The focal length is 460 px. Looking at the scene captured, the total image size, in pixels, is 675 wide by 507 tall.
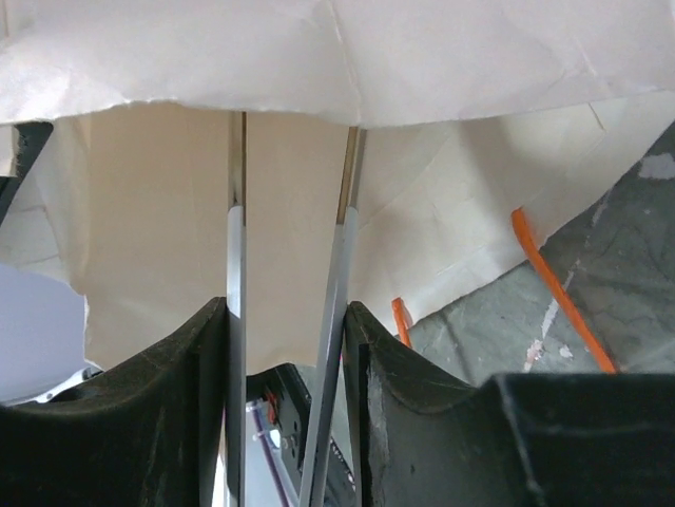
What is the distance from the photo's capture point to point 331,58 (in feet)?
0.234

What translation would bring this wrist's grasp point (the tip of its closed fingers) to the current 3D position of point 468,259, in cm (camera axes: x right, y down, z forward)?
(6.4, -1.6, 2.4)

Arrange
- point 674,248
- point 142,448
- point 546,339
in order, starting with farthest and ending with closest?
point 546,339 → point 674,248 → point 142,448

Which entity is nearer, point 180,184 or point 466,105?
point 466,105

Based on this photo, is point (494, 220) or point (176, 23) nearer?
point (176, 23)

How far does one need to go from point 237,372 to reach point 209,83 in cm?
8.5

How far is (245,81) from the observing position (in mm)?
67

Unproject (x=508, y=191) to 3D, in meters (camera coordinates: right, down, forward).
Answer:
(0.055, -0.020, 0.152)

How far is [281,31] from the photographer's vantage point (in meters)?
0.070

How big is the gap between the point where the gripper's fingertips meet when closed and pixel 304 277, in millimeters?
78

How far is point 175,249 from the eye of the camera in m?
0.212

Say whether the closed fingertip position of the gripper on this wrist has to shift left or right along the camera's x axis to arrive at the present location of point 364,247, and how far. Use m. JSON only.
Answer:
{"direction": "right", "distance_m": 0.027}

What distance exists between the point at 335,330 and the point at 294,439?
0.287m

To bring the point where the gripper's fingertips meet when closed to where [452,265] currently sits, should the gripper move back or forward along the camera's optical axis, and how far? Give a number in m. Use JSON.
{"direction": "forward", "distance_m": 0.031}

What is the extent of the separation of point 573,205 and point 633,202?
0.017 m

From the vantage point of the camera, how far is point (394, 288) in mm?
204

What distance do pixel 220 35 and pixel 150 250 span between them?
0.160 meters

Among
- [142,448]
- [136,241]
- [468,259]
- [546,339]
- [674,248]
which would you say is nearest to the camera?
[142,448]

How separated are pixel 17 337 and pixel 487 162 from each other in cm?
68.1

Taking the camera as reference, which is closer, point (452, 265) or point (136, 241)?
point (452, 265)

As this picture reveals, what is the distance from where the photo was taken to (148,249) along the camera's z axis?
20.8cm

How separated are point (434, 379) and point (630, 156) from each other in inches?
3.23

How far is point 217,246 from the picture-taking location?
217mm

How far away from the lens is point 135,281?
207mm

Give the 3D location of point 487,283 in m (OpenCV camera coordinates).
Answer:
(0.054, 0.011, 0.170)

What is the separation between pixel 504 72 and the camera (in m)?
0.075

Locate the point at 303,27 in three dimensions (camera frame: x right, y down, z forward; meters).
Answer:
(-0.005, -0.035, 0.071)
